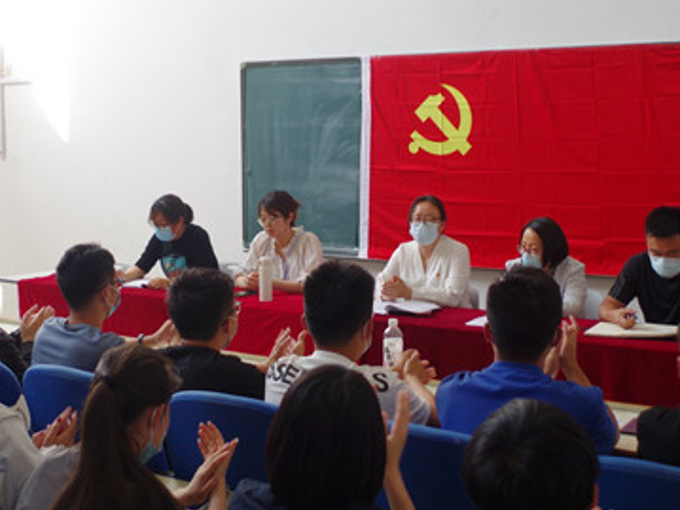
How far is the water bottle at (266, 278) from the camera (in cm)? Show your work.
Opposite edges: (265, 254), (265, 302)
Physical size ≈ 21.1 cm
Size in the image = 302 - 254 = 48 px
Focal length ≈ 1080 px
Depth = focal length · physical size / size in the image = 1080 · 21.1 / 48 = 474.8 cm
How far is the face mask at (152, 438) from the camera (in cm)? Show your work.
Opposite edges: (156, 414), (144, 463)
Physical size ≈ 9.9 cm
Size in the image = √((156 - 144)² + (463 - 414)²) = 50 px
Depth = focal length · physical size / size in the image = 1080 · 9.9 / 50 = 213.8 cm
